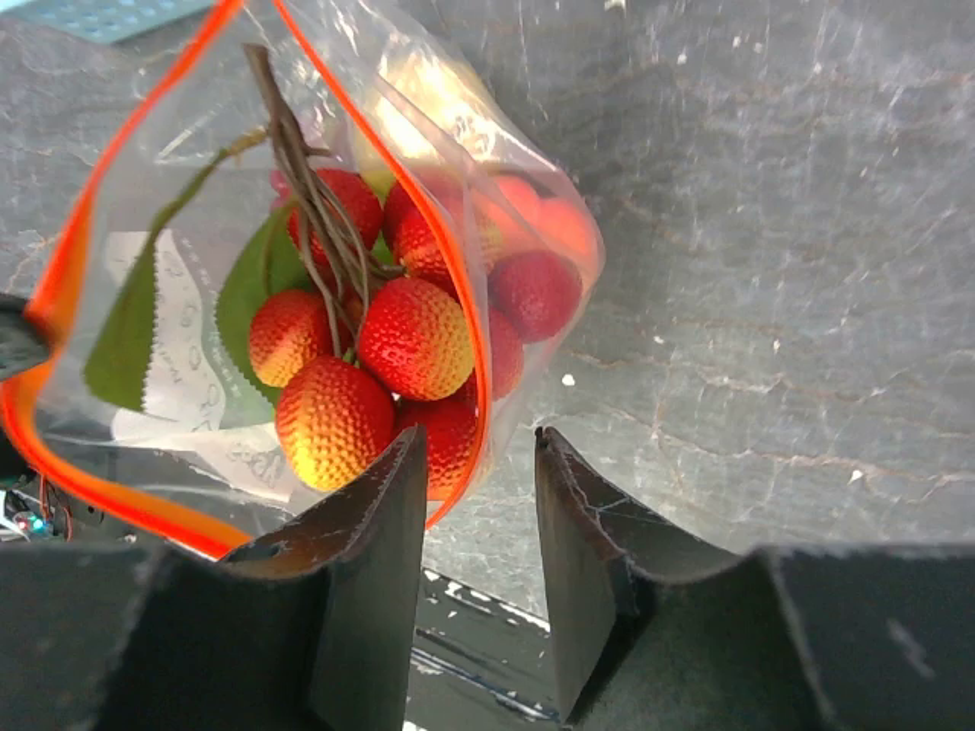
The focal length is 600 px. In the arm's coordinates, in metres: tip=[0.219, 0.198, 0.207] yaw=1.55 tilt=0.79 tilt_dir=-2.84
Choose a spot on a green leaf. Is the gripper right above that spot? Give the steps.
Green leaf: pixel (241, 297)
Where the gripper would land: (587, 348)
Offset right in the picture ≈ -0.106 m
Offset up in the picture ≈ 0.032 m
Picture right, in the arm's axes = (cos(yaw), sin(yaw)) = (cos(1.55), sin(1.55)) = (0.021, 1.000)
Picture up, in the arm's axes = (-sin(yaw), cos(yaw)) = (-1.000, 0.021)
Move = offset right × picture right + offset up × picture up = -0.106 × (0.021, 1.000) + 0.032 × (-1.000, 0.021) = (-0.034, -0.105) m
Target = tip + move = (0.219, 0.198) + (-0.034, -0.105) = (0.185, 0.093) m
Length of the move = √((-0.034)² + (-0.105)²) = 0.110 m
Lined up (within 0.02 m)? 0.110 ≥ 0.02, so no
